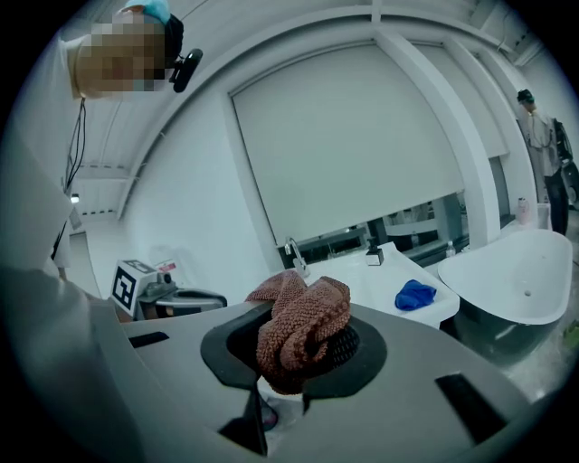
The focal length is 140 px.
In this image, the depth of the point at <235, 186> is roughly eighty-seven centimetres.
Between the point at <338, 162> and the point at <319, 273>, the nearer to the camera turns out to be the point at <319, 273>.
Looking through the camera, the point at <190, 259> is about one hundred fourteen centimetres away.
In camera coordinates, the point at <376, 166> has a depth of seventy-seven centimetres.
